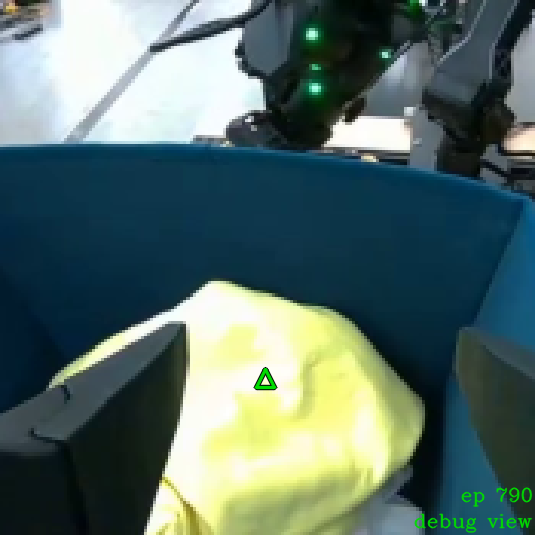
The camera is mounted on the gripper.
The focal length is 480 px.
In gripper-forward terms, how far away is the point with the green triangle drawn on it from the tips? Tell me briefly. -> Roughly 6.8 inches ahead of the tips.
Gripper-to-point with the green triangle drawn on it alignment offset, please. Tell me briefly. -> It needs 0.8 inches left and 4.5 inches down.
